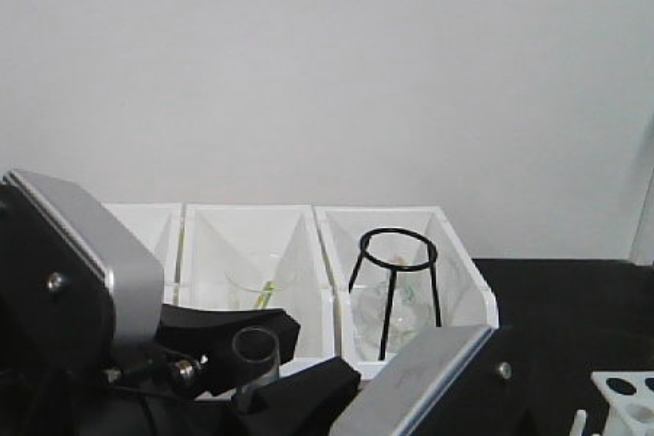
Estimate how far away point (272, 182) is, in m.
0.932
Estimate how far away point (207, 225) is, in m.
0.879
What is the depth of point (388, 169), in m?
0.918
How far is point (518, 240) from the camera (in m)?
0.971
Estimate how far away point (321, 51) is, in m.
0.857
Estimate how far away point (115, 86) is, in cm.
87.6
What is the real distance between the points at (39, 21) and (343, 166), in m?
0.415
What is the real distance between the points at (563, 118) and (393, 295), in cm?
33.4
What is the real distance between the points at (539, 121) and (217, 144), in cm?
40.8
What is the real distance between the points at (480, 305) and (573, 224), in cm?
32.3
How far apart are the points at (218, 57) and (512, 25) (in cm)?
35.2
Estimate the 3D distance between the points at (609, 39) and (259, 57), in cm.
41.9
